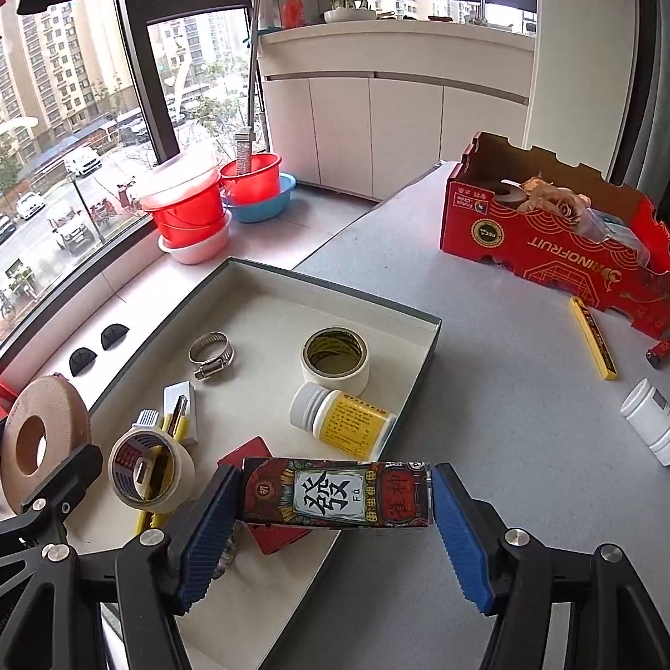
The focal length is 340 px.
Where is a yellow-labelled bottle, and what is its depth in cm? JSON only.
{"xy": [336, 417], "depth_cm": 19.8}
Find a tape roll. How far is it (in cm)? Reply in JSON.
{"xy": [336, 354], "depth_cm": 26.0}
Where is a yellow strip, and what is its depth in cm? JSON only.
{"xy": [605, 364], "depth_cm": 23.8}
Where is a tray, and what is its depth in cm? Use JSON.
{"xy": [268, 309], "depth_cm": 29.8}
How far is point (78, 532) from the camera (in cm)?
19.1
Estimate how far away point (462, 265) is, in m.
0.329
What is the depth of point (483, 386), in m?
0.247
